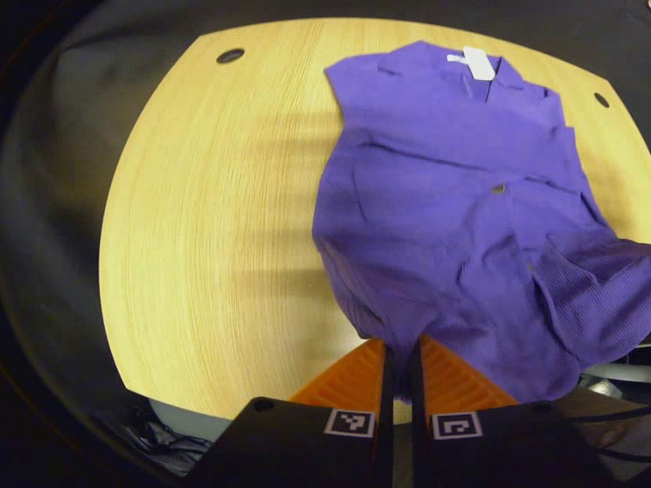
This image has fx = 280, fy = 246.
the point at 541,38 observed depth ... 30.5 centimetres.
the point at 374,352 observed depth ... 12.3 centimetres.
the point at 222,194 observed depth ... 36.5 centimetres.
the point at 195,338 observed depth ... 31.8 centimetres.
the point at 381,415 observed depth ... 7.4 centimetres.
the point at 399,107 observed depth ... 35.0 centimetres.
